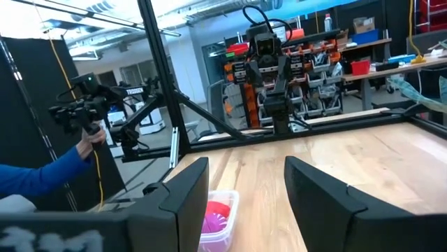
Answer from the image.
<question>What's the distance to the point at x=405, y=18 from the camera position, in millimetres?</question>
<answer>3382</answer>
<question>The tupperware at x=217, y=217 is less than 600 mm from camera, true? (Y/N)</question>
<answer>Y</answer>
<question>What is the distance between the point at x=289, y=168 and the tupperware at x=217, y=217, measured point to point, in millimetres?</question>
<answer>292</answer>
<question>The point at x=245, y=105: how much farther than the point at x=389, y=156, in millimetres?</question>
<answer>2118</answer>
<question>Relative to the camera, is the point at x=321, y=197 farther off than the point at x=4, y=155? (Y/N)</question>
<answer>N</answer>
